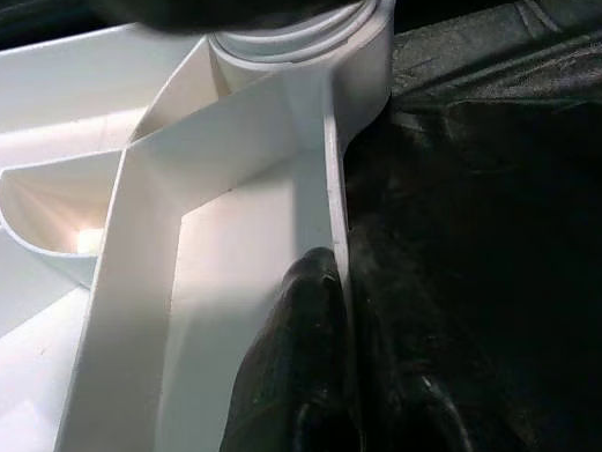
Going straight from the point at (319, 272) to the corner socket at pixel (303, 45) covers 3.2 inches.
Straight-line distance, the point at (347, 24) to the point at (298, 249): 2.6 inches.
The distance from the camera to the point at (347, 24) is 5.2 inches.
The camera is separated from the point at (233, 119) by 5.6 inches.
